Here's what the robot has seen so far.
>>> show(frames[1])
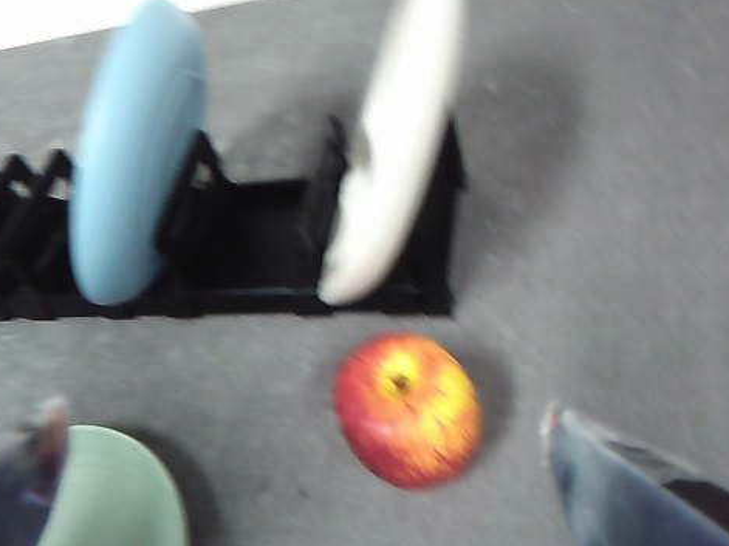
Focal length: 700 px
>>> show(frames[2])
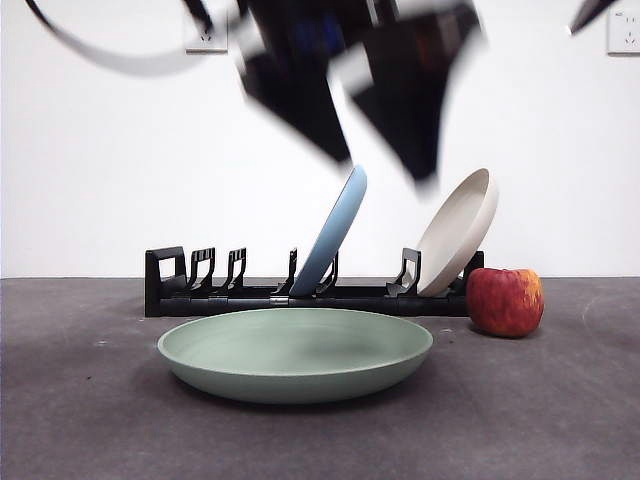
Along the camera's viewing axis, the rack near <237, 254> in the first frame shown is 0.509 m out.
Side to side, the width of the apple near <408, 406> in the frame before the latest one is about 0.066 m.
